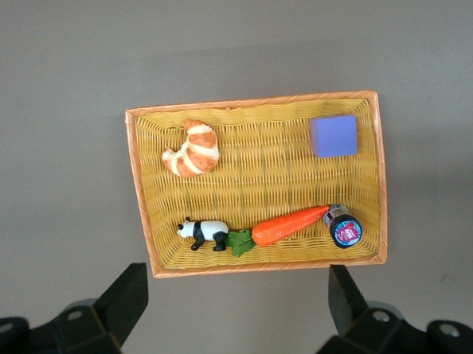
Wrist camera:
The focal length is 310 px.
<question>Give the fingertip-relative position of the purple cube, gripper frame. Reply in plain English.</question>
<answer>The end effector reaches the purple cube with its fingertips after moving 12.7 cm to the right, 8.3 cm up and 32.0 cm forward.</answer>
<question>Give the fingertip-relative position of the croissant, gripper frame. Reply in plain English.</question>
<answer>The end effector reaches the croissant with its fingertips after moving 8.8 cm to the left, 4.8 cm up and 34.1 cm forward.</answer>
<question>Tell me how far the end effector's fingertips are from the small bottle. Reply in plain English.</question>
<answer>The distance separating the small bottle from the fingertips is 34.7 cm.</answer>
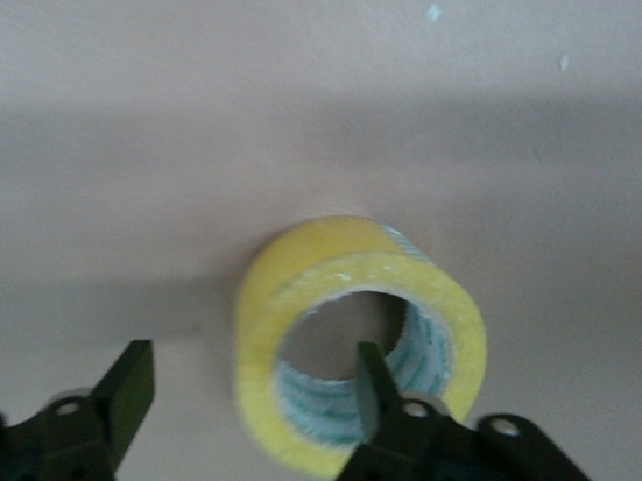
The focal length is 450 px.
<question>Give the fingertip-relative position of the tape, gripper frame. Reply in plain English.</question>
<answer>The end effector reaches the tape with its fingertips after moving 1.8 cm to the right, 3.3 cm down and 3.1 cm forward.</answer>
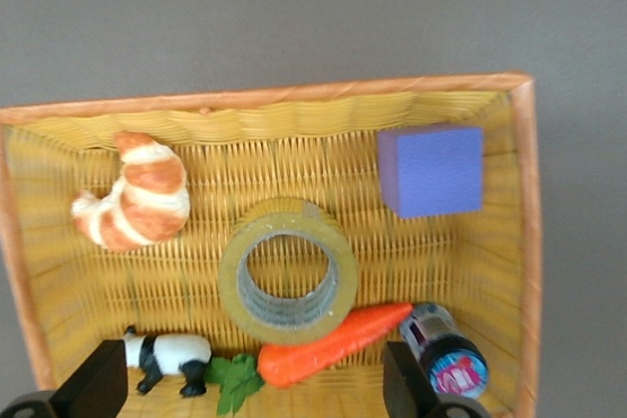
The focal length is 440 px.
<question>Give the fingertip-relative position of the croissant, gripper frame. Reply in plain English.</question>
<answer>The end effector reaches the croissant with its fingertips after moving 9.4 cm to the left, 4.0 cm up and 17.2 cm forward.</answer>
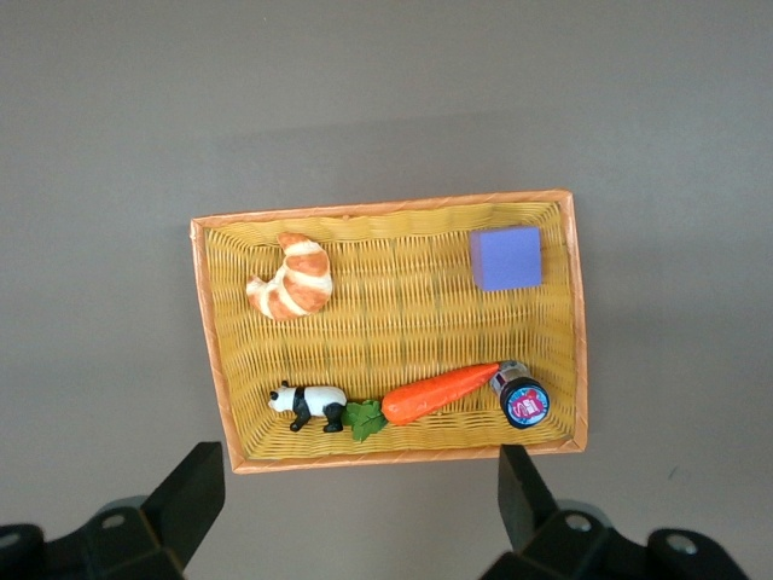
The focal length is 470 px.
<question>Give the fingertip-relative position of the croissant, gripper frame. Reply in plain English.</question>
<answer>The end effector reaches the croissant with its fingertips after moving 8.8 cm to the left, 3.7 cm up and 34.0 cm forward.</answer>
